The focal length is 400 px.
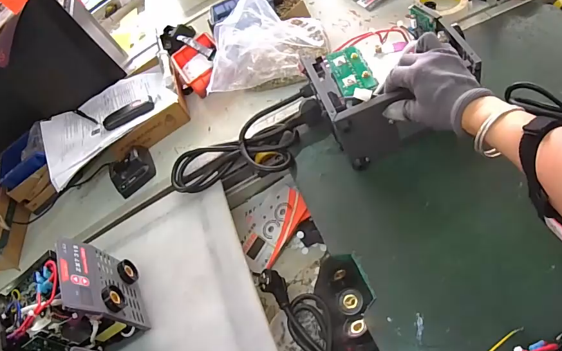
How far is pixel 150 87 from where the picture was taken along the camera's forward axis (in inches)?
32.78

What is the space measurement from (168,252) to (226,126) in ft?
0.819

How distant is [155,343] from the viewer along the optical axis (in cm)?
53.1

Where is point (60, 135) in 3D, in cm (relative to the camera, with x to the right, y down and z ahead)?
(-48.9, -8.7, 77.1)

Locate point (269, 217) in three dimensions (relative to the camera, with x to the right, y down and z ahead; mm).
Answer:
(-20, 69, 653)

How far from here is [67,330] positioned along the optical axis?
493 millimetres

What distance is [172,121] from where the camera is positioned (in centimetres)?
75.2

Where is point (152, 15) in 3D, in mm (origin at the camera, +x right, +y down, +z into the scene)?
(-439, -521, 1187)

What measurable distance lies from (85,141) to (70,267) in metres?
0.373

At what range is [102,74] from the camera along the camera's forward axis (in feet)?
2.717

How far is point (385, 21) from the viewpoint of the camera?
2.312 feet

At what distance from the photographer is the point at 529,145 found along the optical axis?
0.294 meters

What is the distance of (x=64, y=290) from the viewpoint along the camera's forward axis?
0.440 m

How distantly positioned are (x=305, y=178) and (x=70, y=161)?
1.596 feet

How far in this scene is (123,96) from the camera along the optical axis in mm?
827
